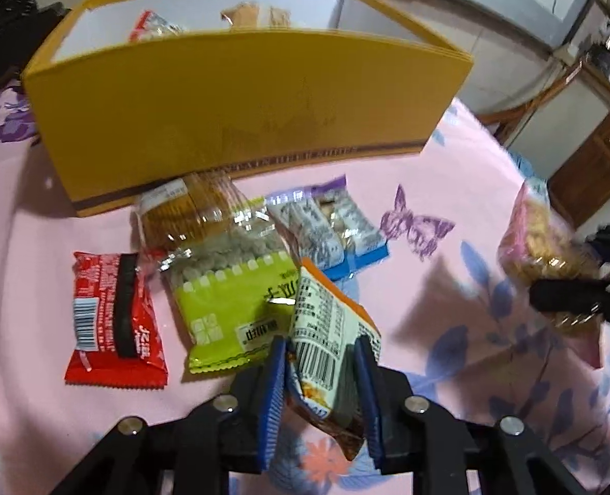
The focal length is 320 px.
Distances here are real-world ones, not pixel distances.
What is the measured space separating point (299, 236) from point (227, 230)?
4.9cm

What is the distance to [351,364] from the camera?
11.7 cm

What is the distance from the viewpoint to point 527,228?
141 millimetres

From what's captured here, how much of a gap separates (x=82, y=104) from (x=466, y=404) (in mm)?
296

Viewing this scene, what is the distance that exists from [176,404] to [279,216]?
0.135m

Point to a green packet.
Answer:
(225,310)

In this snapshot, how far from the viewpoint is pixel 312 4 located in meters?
0.324

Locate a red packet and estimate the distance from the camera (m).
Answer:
[112,310], 0.144 m

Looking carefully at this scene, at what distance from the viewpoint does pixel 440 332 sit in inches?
7.93

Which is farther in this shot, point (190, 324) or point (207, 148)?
point (207, 148)

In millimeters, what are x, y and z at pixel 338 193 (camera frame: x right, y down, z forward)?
(24, -39, 229)

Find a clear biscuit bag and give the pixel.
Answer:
(184,207)

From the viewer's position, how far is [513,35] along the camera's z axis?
0.570 meters

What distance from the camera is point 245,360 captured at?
15.6 cm

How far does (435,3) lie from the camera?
471 millimetres

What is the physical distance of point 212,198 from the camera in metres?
0.180

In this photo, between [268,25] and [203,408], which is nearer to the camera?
[203,408]

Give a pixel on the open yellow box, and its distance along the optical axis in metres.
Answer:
[242, 109], 0.186 metres

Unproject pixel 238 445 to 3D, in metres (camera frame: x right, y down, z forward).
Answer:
(-0.017, 0.048, 0.066)

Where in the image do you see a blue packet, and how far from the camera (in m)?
[334,234], 0.204 m

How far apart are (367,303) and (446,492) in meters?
0.160

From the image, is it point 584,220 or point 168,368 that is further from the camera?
point 584,220
